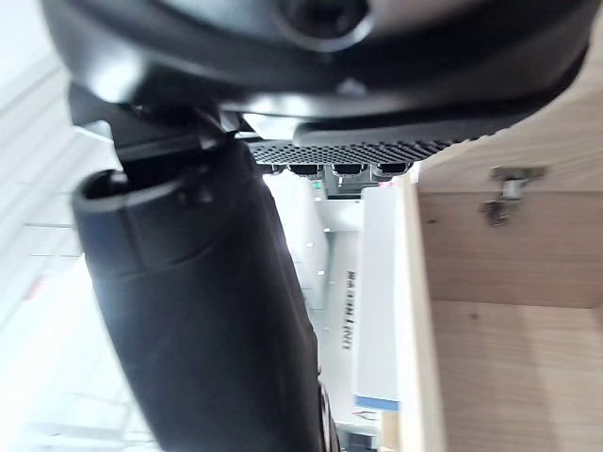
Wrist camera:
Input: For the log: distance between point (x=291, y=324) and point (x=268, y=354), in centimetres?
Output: Straight line: 0.8 cm.
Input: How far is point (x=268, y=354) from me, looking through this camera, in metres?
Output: Close to 0.057 m.
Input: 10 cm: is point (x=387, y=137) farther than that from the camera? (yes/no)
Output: no
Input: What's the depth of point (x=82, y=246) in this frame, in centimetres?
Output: 6.2 cm, roughly.
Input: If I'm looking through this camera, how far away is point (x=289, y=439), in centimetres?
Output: About 6.3 cm from the camera.
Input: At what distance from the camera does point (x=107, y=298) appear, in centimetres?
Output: Its depth is about 6.2 cm.
